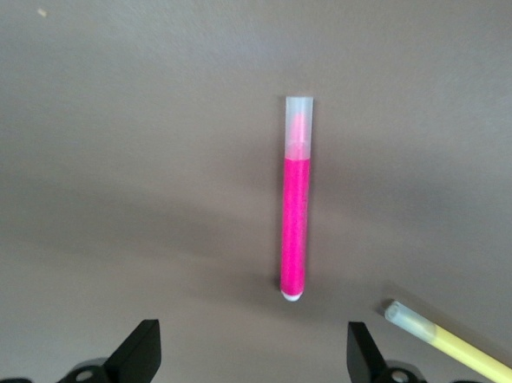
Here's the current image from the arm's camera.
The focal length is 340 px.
If someone pokes the right side of the yellow pen seen at x=397, y=314 from the camera's perspective, does it slide farther or closer with respect to the magenta pen seen at x=298, y=106?
closer
Which of the magenta pen seen at x=298, y=106 or the yellow pen seen at x=397, y=314 would come nearer the other if slid rightward in the camera's view?
the magenta pen
